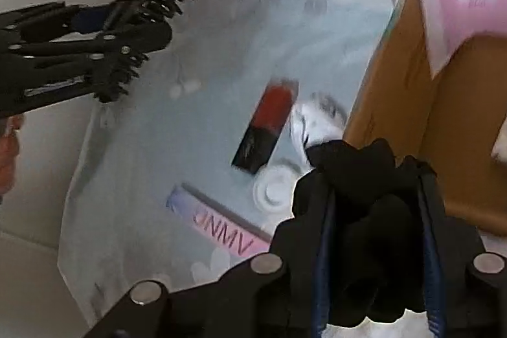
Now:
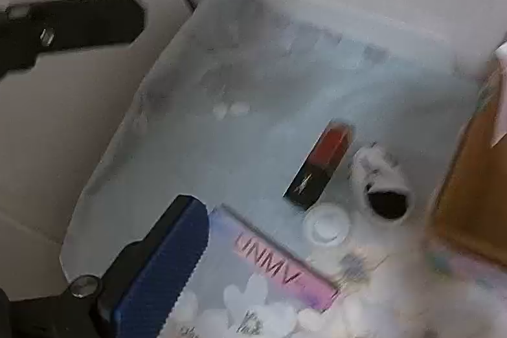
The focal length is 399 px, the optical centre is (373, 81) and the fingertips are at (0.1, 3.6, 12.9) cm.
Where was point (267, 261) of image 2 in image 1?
[223, 232]
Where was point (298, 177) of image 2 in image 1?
[243, 142]
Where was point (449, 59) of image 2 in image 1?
out of view
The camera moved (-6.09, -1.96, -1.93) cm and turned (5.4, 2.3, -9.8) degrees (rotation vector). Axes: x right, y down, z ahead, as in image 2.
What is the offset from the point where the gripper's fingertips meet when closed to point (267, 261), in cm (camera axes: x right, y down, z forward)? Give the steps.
In image 1: (223, 232)
Lens distortion: too large to triangulate
Depth by eye ~ 27.3 cm
Right of the camera ~ -8.0 cm
Down from the camera ~ 13.7 cm
From the fingertips = (right, down, depth) - fingertips = (-8.0, 13.7, 27.3) - (0.1, 3.6, 12.9) = (-8.1, 10.1, 14.4) cm
Between the fingers? no
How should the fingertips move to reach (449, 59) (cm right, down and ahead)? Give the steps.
In image 1: out of view, so can't triangulate
Depth by eye ~ 34.5 cm
Right of the camera = (x - centre x) * depth / focal length = (449 - 373) * 34.5 / 399 = 6.6 cm
Down from the camera = (y - centre y) * depth / focal length = (59 - 81) * 34.5 / 399 = -1.9 cm
From the fingertips = (right, down, depth) - fingertips = (6.6, -1.9, 34.5) - (0.1, 3.6, 12.9) = (6.5, -5.5, 21.6) cm
Between the fingers? no
